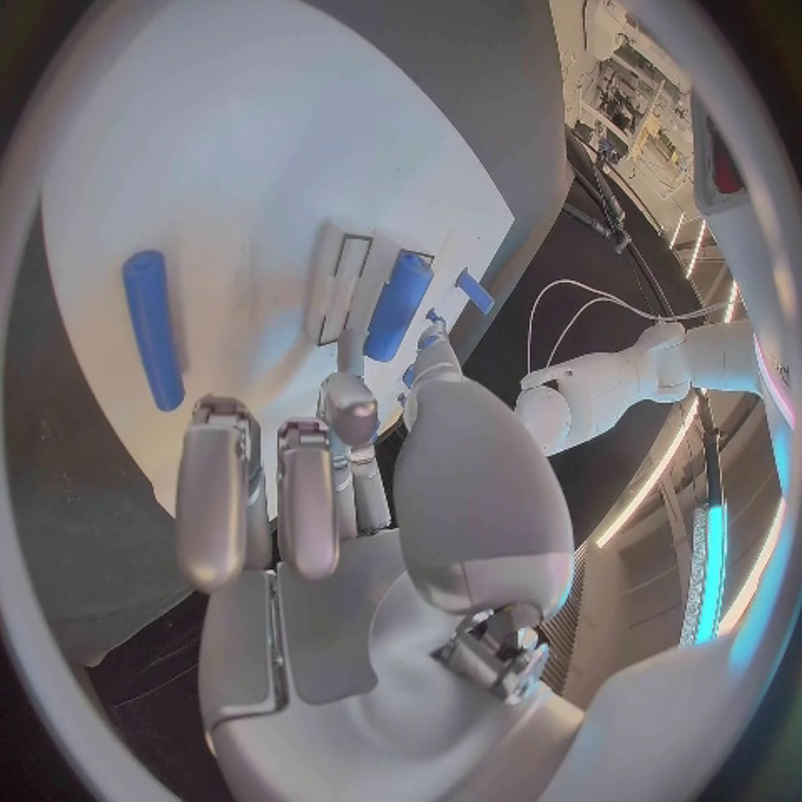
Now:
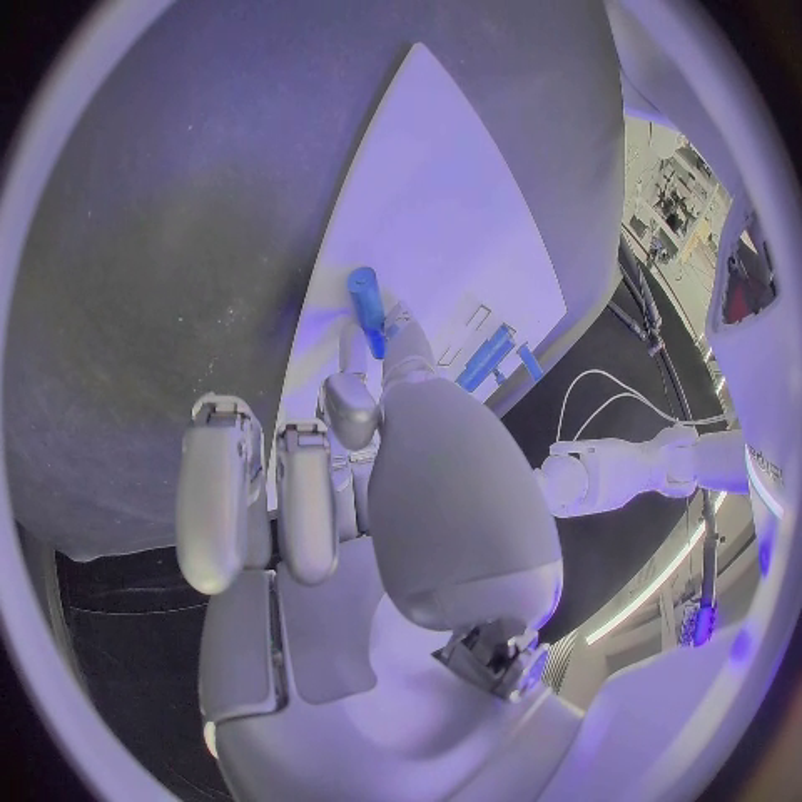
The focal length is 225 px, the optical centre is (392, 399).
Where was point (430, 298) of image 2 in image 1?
[250, 271]
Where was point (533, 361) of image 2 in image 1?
[482, 293]
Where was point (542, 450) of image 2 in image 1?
[512, 386]
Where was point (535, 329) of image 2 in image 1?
[474, 253]
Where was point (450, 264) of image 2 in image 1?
[256, 205]
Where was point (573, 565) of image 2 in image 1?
[569, 486]
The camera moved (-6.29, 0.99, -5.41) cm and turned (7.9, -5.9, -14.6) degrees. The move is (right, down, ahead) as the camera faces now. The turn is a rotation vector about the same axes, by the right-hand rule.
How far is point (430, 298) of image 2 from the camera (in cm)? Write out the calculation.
Match in image 1: (250, 271)
Lens distortion: too large to triangulate
Depth ≈ 14.0 cm
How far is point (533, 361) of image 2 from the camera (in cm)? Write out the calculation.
Match in image 1: (482, 293)
Lens distortion: too large to triangulate
Depth ≈ 26.1 cm
